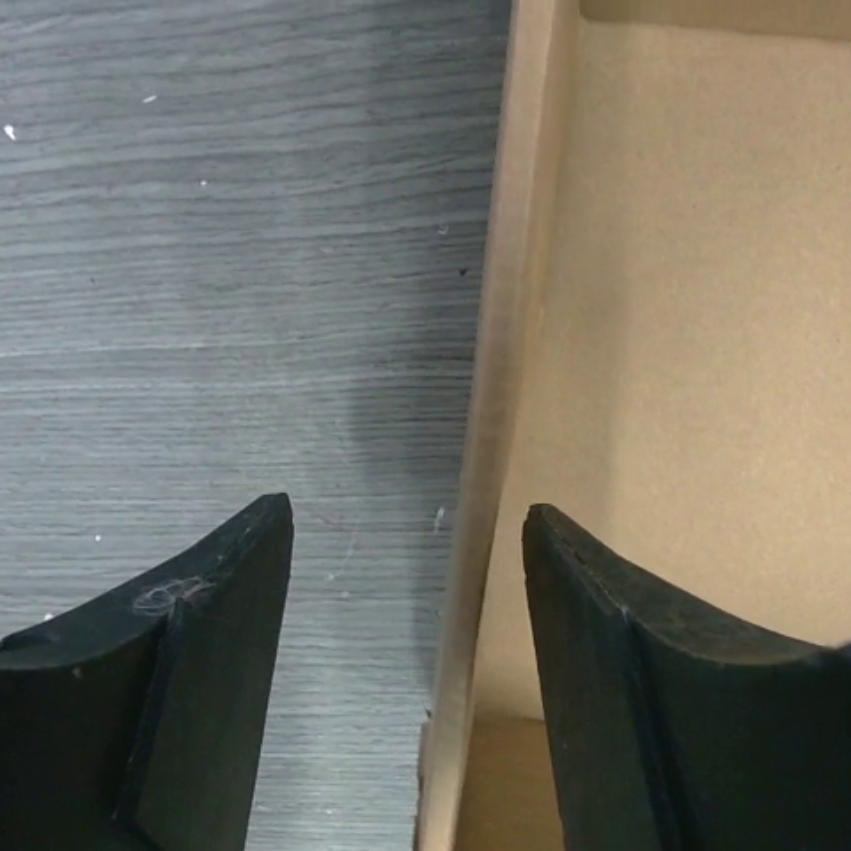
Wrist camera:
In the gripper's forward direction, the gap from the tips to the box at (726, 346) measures 38 mm.
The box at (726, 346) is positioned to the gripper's right.
